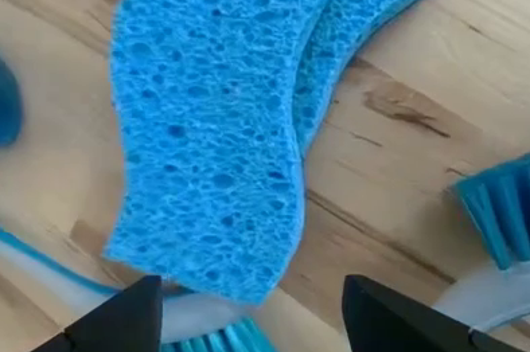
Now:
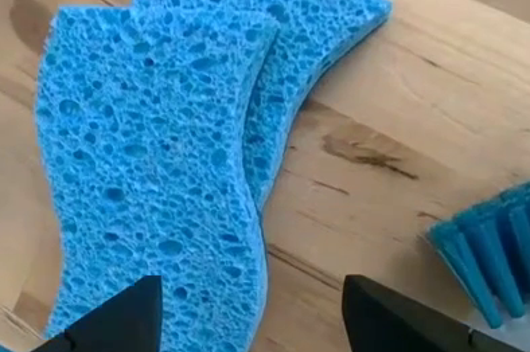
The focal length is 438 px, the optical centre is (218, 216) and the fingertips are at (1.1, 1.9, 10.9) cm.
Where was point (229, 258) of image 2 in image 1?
[274, 193]
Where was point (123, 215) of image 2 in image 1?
[182, 150]
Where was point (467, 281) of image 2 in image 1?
[485, 229]
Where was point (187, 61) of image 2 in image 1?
[251, 13]
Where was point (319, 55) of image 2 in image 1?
[371, 15]
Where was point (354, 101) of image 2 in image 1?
[397, 61]
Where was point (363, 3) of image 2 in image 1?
out of view
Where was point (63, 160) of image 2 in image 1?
[133, 98]
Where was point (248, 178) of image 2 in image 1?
[295, 124]
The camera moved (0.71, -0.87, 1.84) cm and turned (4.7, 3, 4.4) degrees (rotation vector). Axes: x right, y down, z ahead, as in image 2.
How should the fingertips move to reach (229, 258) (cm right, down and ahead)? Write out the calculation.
Same point in image 1: (274, 193)
Lens distortion: small
Corrected for the turn = (274, 193) rotated by (-4.7, -3, -4.4) degrees = (250, 226)
Parallax in y = 226 - 258 = -32 px
Pixels from centre = 226 - 216 = 10 px
Depth = (focal length × move down - pixels from centre × move ahead) / parallax = (438 × (-0.87) - 10 × 1.84) / (-32) = (-381.06 - 18.4) / (-32) = -399.46 / (-32) = 12.5 cm
Right of the camera = (x - centre x) × depth / focal length = (229 - 218) × 12.5 / 438 = 0.3 cm
Down from the camera = (y - centre y) × depth / focal length = (258 - 216) × 12.5 / 438 = 1.2 cm
Offset = (right, down, depth) - fingertips = (0.3, 1.2, 12.5) - (1.1, 1.9, 10.9) = (-0.8, -0.7, 1.6) cm
Between the fingers? no
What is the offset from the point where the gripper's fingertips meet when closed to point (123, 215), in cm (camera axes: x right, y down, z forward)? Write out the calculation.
Same point in image 1: (182, 150)
Lens distortion: small
Corrected for the turn = (182, 150) rotated by (-4.7, -3, -4.4) degrees = (156, 190)
Parallax in x = 156 - 123 = 33 px
Pixels from centre = 156 - 218 = -62 px
Depth = (focal length × move right - pixels from centre × move ahead) / parallax = (438 × 0.71 - (-62) × 1.84) / 33 = (310.98 - (-114.08)) / 33 = 425.06 / 33 = 12.9 cm
Right of the camera = (x - centre x) × depth / focal length = (123 - 218) × 12.9 / 438 = -2.8 cm
Down from the camera = (y - centre y) × depth / focal length = (215 - 216) × 12.9 / 438 = 0.0 cm
Offset = (right, down, depth) - fingertips = (-2.8, 0.0, 12.9) - (1.1, 1.9, 10.9) = (-3.9, -1.9, 2.0) cm
Between the fingers? no
